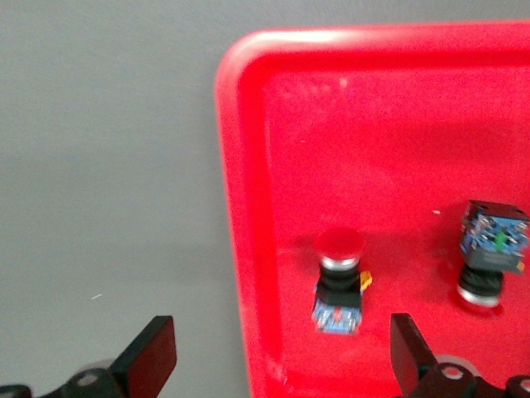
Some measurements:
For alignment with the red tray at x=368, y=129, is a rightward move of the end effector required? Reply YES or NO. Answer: YES.
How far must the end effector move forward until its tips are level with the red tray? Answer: 0.094 m from the fingertips.
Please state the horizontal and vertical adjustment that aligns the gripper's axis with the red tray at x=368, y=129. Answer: It's 0.052 m to the right and 0.102 m up in the gripper's frame.
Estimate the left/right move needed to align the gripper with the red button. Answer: Something like 0.033 m to the right.
